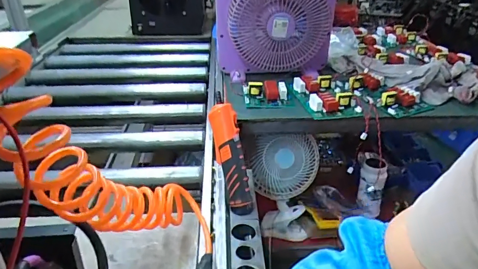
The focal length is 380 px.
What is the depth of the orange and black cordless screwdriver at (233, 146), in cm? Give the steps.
Edges: (217, 91), (240, 215)
Actual size parallel to the image plane ≈ 22.6 cm
Size in the image = √((240 - 217)² + (215 - 91)²) = 126 px
Depth = focal length × actual size / size in the image = 380 × 22.6 / 126 = 68.2 cm
